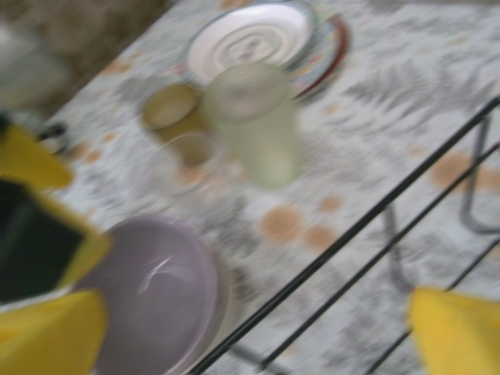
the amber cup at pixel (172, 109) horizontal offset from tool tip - 9 centimeters left
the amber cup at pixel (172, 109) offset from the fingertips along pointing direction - 27 centimeters
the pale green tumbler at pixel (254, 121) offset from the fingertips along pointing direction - 16 centimeters
